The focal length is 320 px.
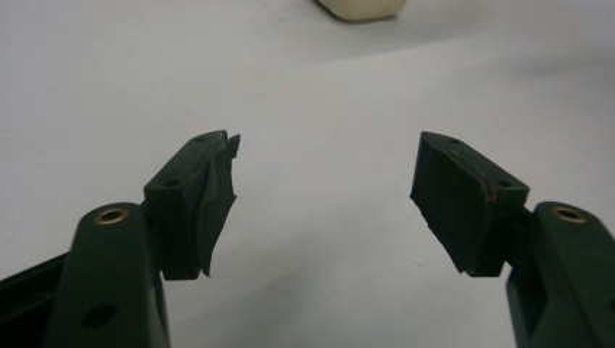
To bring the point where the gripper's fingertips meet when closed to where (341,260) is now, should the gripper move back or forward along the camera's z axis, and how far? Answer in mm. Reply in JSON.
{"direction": "forward", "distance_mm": 33}

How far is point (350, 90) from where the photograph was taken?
8.78 inches

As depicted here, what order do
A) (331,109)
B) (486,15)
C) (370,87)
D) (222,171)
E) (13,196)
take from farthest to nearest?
(486,15) > (370,87) > (331,109) > (13,196) > (222,171)

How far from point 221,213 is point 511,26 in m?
0.382

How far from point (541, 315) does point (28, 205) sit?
18.7cm

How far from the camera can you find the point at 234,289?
127mm

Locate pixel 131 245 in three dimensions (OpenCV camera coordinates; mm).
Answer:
(-36, 14, 63)

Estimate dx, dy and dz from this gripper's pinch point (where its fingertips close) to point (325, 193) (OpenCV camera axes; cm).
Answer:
(0.5, 1.5, 5.5)

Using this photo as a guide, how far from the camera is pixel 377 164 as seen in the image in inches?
7.11

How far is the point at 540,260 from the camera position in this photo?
65mm

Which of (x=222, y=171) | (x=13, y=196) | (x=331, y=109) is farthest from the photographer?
(x=331, y=109)

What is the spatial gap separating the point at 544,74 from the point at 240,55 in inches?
10.34

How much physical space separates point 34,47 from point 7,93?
52mm

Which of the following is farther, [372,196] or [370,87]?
[370,87]

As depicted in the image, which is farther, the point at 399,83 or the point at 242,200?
the point at 399,83

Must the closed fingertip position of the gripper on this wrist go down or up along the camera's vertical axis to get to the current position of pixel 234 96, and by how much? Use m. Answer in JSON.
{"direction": "up", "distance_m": 0.046}

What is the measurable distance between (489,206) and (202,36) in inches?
9.49

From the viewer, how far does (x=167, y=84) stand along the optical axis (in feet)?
0.666

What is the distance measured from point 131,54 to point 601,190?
318 millimetres

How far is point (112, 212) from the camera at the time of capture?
0.073 m

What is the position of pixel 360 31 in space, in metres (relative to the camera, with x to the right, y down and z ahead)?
(0.048, -0.129, 0.283)

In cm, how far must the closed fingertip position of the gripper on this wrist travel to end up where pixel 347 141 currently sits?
8.6

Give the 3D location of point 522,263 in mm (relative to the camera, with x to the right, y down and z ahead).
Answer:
(50, 20, 72)

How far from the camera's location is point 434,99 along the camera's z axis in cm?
23.0

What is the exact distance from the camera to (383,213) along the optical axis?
0.160m

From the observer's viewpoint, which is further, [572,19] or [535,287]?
[572,19]

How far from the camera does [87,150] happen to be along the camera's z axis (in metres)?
0.162
